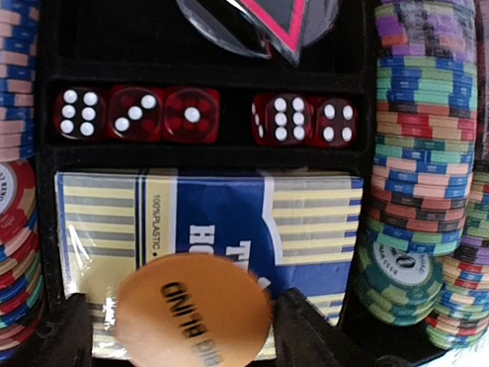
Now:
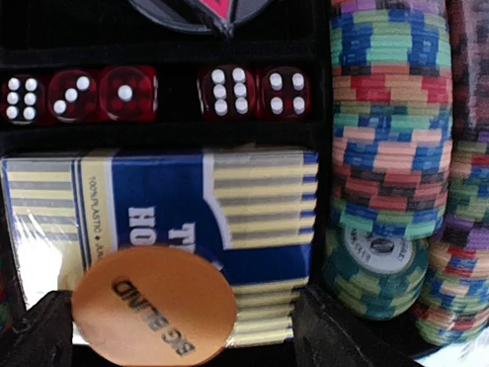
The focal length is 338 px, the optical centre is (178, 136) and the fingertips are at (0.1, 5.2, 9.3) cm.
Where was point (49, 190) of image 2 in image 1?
[109, 206]
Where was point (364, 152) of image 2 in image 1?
[405, 181]
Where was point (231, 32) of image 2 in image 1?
[297, 64]
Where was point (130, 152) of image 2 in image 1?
[191, 172]
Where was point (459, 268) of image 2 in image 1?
[467, 281]
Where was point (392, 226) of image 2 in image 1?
[424, 245]
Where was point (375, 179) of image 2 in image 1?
[413, 205]
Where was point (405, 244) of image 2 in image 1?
[424, 260]
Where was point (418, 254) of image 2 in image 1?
[435, 269]
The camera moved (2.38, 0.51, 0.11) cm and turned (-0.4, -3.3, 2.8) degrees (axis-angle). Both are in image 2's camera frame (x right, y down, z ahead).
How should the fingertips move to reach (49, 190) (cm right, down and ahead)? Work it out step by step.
Match in image 1: (109, 206)
Lens distortion: small
Corrected for the turn = (109, 206) rotated by (0.4, 3.3, -2.8) degrees = (133, 206)
Shift in x = 133 - 49 = 84 px
Pixels from centre = 133 - 178 = -45 px
Depth = (focal length * move right - pixels from centre * move ahead) / shift = (338 * 2.38 - (-45) * 0.11) / 84 = (804.44 - (-4.95)) / 84 = 809.39 / 84 = 9.6 cm
Right of the camera ≈ -3.9 cm
Down from the camera ≈ 1.6 cm
Offset = (right, down, depth) - fingertips = (-3.9, 1.6, 9.6) - (0.1, 5.2, 9.3) = (-4.0, -3.6, 0.3) cm
Between the fingers? no
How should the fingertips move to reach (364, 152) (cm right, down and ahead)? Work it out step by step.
Match in image 1: (405, 181)
Lens distortion: too large to triangulate
Depth ≈ 7.9 cm
Right of the camera ≈ 4.8 cm
Down from the camera ≈ 0.4 cm
Offset = (right, down, depth) - fingertips = (4.8, 0.4, 7.9) - (0.1, 5.2, 9.3) = (4.7, -4.8, -1.4) cm
Between the fingers? no
